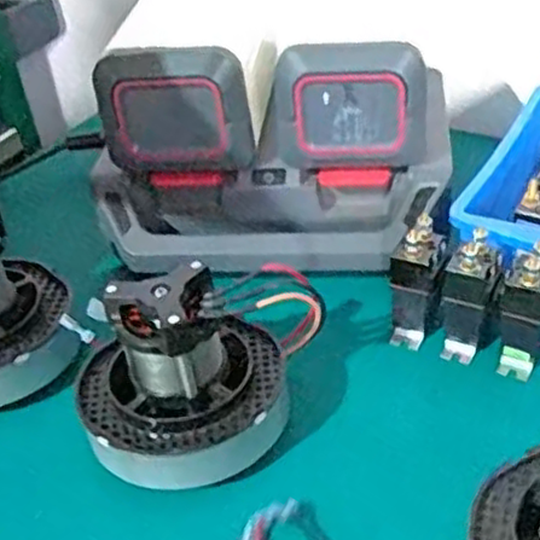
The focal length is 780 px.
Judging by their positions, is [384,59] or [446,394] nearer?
[446,394]

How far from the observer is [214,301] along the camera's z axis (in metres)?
0.460

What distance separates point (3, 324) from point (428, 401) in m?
0.287

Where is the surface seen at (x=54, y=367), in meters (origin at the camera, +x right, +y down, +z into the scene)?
(-0.144, 0.067, 0.542)

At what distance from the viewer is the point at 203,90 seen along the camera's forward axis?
58.6 cm

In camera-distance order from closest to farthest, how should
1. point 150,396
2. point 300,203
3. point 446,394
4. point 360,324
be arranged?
point 150,396 < point 446,394 < point 360,324 < point 300,203

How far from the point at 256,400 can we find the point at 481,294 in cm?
16.6

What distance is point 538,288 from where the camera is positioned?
0.486 metres

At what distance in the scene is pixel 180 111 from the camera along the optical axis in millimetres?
596

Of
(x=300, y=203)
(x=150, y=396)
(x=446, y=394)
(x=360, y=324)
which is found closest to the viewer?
(x=150, y=396)

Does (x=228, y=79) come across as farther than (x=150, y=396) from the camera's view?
Yes

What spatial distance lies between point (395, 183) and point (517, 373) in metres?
0.182

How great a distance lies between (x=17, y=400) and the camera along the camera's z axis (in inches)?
21.04

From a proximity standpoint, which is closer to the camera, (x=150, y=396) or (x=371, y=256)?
(x=150, y=396)

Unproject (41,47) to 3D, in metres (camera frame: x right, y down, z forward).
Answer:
(-0.272, -0.264, 1.007)

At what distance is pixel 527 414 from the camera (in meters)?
0.492

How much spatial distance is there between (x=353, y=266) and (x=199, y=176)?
13.9 cm

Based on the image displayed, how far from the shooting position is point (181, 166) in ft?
2.046

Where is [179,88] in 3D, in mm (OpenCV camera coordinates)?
(-63, -128, 584)

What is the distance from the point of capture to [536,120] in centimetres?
71.1

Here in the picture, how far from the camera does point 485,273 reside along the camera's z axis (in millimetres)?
503

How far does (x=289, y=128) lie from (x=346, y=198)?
7.0cm

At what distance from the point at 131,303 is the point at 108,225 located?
19.8 cm
